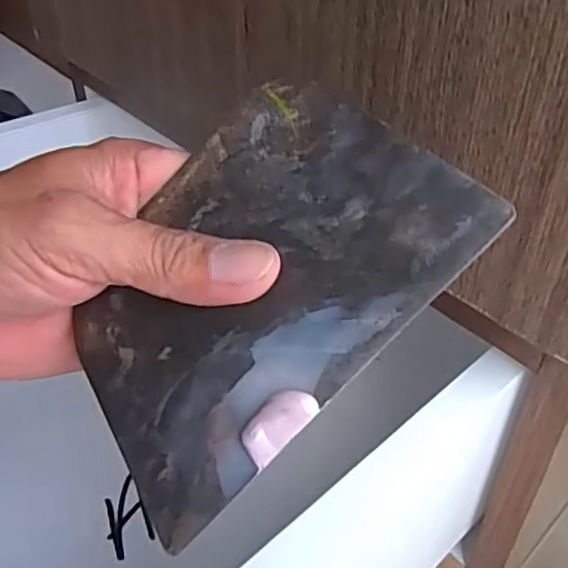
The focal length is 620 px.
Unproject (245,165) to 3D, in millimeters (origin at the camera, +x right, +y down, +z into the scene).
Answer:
(-13, -42, 217)

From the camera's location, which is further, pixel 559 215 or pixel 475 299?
pixel 475 299

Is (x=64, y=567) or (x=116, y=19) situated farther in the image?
(x=116, y=19)

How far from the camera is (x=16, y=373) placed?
0.792 feet

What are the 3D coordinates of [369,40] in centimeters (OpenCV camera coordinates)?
(3.4, -9.7, 23.9)

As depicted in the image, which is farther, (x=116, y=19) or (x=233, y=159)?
(x=116, y=19)

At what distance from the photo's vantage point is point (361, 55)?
24.5 centimetres

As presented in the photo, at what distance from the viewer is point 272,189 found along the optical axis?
0.212 metres

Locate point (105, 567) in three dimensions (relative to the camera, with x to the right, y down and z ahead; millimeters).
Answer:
(-94, 151, 350)

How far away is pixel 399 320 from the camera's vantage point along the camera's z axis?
0.612 ft

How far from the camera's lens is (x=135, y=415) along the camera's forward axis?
21.3 cm

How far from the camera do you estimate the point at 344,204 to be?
201mm

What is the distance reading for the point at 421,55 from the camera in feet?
0.727

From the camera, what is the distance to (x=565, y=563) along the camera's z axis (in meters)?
1.008

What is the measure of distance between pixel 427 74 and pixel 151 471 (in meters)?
0.169

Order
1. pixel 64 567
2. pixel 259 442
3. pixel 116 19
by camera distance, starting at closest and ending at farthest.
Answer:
pixel 259 442 < pixel 64 567 < pixel 116 19

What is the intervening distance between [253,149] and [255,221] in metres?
0.026

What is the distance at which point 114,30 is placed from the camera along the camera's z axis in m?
0.406

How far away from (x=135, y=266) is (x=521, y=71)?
139 mm

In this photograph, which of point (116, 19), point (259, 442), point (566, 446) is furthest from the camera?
point (566, 446)

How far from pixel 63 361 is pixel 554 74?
20.1 cm

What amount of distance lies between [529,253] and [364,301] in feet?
0.244

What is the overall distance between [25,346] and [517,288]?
184 mm
